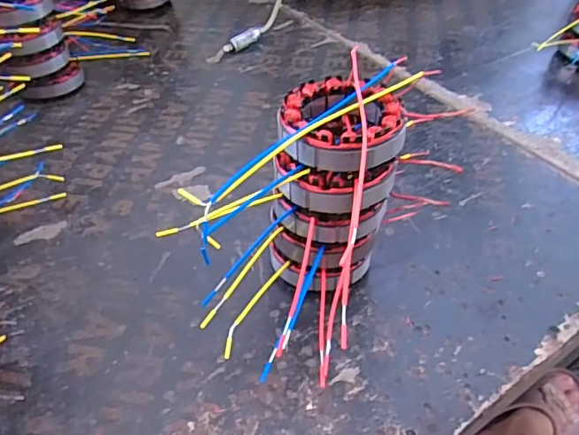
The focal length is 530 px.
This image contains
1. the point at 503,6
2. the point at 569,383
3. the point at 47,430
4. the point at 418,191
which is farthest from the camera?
the point at 503,6

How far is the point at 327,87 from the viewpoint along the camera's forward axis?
1.277 ft

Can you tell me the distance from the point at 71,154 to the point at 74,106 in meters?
0.10

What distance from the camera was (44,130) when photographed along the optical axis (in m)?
0.62

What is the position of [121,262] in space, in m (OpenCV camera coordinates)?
(-0.150, 0.040, 0.473)

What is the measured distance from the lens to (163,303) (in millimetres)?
438

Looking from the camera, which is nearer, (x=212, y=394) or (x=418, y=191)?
(x=212, y=394)

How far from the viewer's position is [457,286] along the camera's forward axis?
450 millimetres

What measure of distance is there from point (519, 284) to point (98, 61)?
1.991 feet

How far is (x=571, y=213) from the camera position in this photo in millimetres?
513

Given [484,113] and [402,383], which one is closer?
[402,383]

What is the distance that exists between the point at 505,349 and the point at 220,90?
46.4 centimetres

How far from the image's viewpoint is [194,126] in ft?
2.06

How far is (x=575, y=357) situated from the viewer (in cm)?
82.9

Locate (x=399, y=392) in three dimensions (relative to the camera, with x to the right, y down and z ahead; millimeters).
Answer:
(79, 126, 380)

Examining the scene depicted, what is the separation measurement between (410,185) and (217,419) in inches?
12.08

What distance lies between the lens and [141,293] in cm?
44.6

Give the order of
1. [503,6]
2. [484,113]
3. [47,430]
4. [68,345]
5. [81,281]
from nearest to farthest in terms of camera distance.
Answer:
[47,430] → [68,345] → [81,281] → [484,113] → [503,6]

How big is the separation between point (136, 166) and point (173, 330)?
22.7cm

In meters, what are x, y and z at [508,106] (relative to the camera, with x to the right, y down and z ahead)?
(0.271, -0.138, 0.656)

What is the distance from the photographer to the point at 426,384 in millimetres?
384

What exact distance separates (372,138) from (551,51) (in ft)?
1.90

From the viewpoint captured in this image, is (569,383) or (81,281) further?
(569,383)
